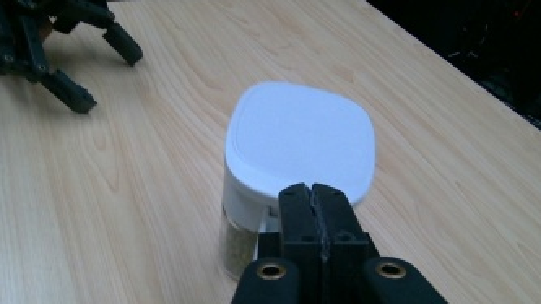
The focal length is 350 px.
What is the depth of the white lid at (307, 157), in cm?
16.3
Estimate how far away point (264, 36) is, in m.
0.468
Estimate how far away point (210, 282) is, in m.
0.242
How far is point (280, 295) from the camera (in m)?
0.064
